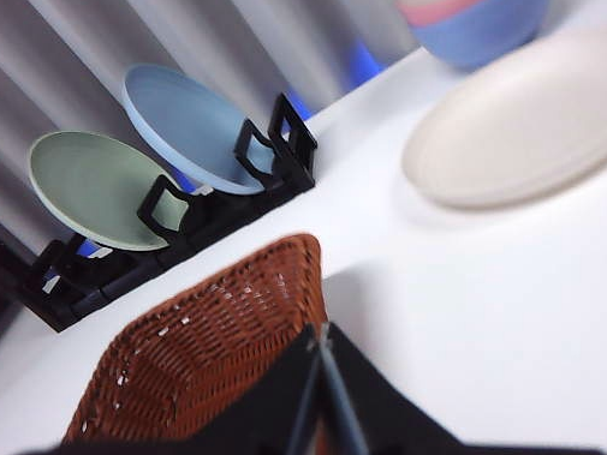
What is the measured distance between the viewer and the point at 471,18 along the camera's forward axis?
499 millimetres

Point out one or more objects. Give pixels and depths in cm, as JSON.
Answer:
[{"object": "white plate", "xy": [534, 115], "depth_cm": 42.9}]

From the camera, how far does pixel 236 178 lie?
0.598 meters

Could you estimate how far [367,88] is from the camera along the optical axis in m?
0.752

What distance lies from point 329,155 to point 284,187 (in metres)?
0.079

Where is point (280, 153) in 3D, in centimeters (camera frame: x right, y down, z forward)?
(-2.4, -8.0, 58.1)

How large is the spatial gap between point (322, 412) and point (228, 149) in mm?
570

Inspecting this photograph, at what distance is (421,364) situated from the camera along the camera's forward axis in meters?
0.312

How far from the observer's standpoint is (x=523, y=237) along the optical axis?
341 mm

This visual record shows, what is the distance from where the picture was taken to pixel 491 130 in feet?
1.482

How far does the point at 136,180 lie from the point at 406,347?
498 millimetres

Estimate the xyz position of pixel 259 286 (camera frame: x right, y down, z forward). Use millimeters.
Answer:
(-33, 44, 403)

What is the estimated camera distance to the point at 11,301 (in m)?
0.988

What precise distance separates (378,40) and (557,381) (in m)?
0.597

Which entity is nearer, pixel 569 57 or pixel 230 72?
pixel 569 57

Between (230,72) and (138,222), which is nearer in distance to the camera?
(138,222)

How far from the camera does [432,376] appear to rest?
0.301 m

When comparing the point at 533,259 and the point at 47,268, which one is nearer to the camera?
the point at 533,259
